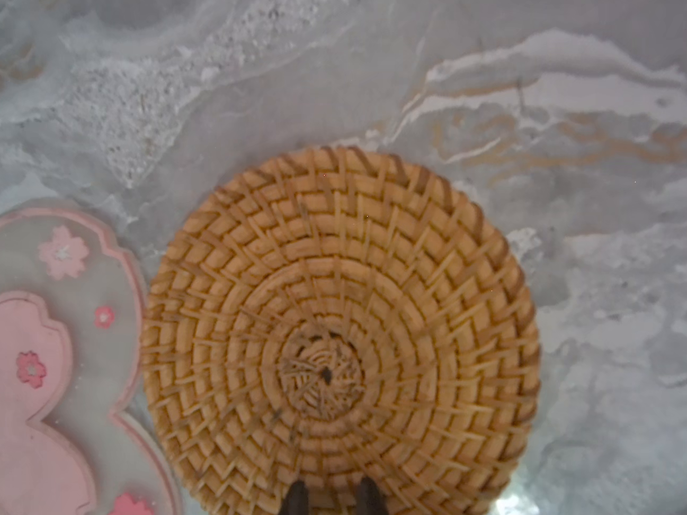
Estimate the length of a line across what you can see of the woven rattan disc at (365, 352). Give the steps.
Real size: about 10.5 cm
Edges: (144, 376), (537, 334)
Size in pixels = sqrt((537 - 144)^2 + (376 - 334)^2) = 395 px
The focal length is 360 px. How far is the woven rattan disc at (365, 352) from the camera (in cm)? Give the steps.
Depth = focal length * real size / size in pixels = 360 * 10.5 / 395 = 9.6 cm
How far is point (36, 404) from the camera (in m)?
0.114
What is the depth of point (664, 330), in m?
0.088
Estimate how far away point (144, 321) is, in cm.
10.1
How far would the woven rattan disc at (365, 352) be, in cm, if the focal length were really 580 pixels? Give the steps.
Depth = focal length * real size / size in pixels = 580 * 10.5 / 395 = 15.4 cm
